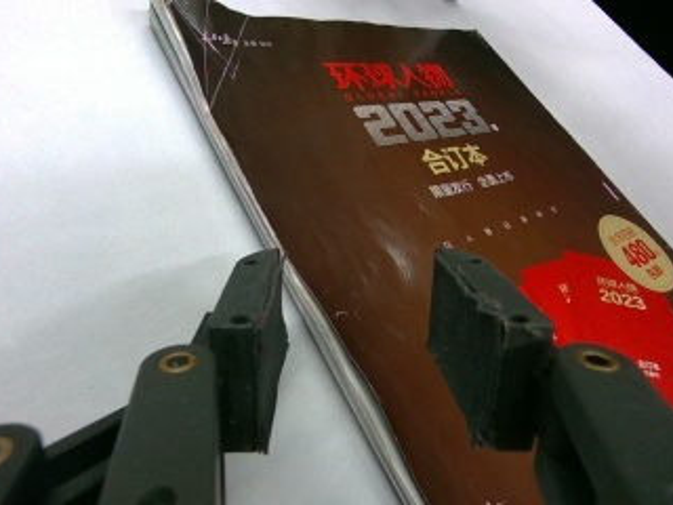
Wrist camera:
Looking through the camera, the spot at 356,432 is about 12.4 cm away.
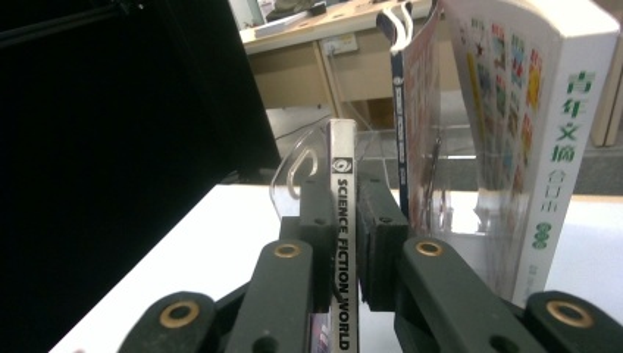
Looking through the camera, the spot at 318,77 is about 172.7 cm away.
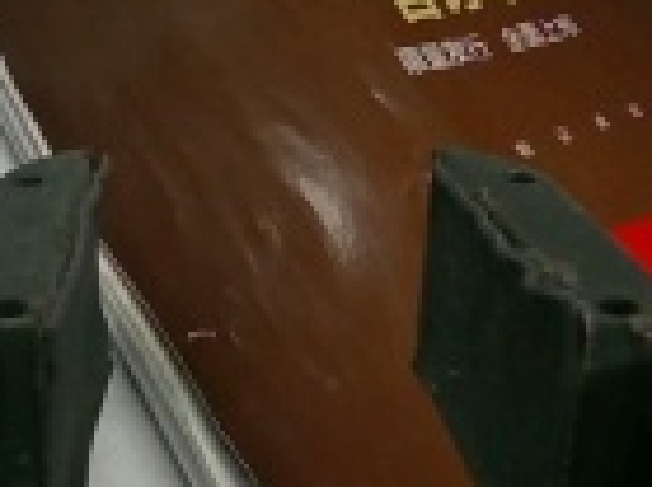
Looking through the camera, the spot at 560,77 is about 21.7 cm away.
